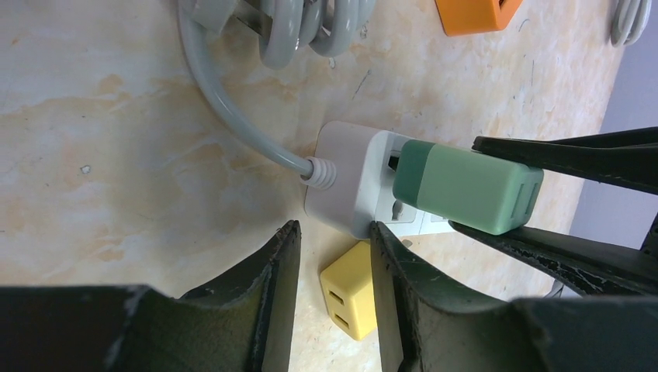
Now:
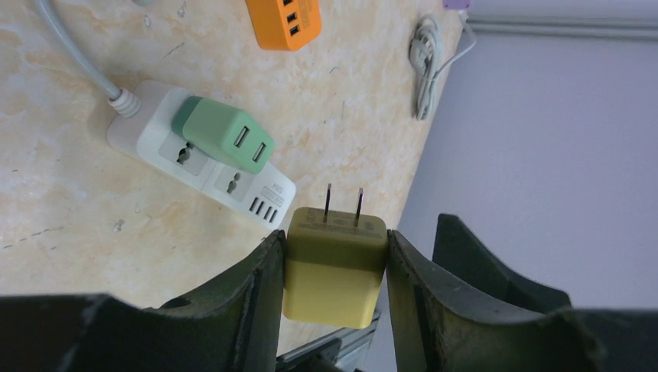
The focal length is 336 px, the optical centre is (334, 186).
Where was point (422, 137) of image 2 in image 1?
[615, 65]
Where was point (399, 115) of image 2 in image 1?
[591, 49]
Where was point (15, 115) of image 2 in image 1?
[233, 230]
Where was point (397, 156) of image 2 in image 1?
[587, 103]
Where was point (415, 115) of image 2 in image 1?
[611, 39]
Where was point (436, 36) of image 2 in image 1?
out of view
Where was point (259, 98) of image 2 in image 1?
[448, 101]
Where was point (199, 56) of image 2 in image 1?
[386, 80]
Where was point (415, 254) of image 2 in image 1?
on the gripper
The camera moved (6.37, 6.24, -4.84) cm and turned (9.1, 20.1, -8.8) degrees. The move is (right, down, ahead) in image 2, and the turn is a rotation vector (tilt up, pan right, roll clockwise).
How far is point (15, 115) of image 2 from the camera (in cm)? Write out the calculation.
Same point in image 1: (233, 230)
Lens distortion: small
Corrected for the turn = (233, 230) rotated by (-9.1, -20.1, 8.8) degrees = (63, 271)
Disparity in y = 271 − 115 = 156 px
Pixels from centre = 271 − 186 = 85 px
Depth = (focal length × move down − pixels from centre × move ahead) / disparity = (336 × 6.24 − 85 × (-4.84)) / 156 = (2096.64 − (-411.4)) / 156 = 2508.04 / 156 = 16.1 cm
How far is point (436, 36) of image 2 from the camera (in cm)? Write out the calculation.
Same point in image 1: out of view, so can't triangulate
Depth ≈ 51.2 cm
